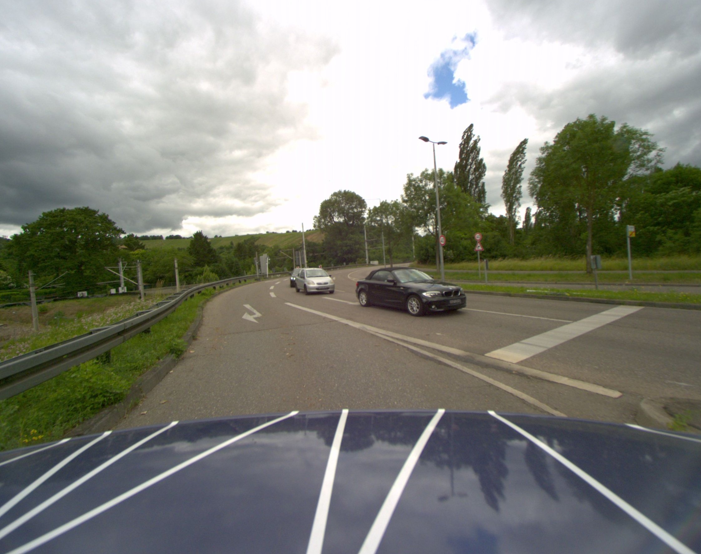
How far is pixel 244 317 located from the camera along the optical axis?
1005cm

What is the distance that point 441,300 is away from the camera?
8.12m

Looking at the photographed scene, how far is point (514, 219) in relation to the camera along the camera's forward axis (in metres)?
43.1

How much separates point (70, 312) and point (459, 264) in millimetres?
59972

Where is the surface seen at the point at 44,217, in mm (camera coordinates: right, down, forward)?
(-65384, -12692, 59435)

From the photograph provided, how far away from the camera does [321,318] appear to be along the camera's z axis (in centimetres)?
908

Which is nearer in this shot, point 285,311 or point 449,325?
point 449,325

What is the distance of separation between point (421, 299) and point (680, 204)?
37.6 metres

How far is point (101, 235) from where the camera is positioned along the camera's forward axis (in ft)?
187

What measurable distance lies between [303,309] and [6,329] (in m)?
56.7

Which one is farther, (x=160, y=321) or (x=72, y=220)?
(x=72, y=220)

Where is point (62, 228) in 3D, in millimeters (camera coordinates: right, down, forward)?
(-60106, -10094, 58184)

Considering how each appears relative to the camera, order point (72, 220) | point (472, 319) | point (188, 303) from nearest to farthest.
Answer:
point (472, 319), point (188, 303), point (72, 220)

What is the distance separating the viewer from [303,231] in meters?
64.2

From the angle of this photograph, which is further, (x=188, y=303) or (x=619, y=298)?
(x=188, y=303)

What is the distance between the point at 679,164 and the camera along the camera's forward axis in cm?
3092

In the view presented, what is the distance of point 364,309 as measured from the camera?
1060 cm

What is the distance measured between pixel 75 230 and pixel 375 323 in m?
79.3

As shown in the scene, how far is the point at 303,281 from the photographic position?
16.3 meters

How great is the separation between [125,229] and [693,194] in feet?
313

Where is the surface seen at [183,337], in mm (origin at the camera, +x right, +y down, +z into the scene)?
(-3846, 1377, 6538)

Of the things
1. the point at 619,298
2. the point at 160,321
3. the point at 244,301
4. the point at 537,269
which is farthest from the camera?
the point at 537,269

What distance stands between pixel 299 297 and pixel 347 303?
432 centimetres
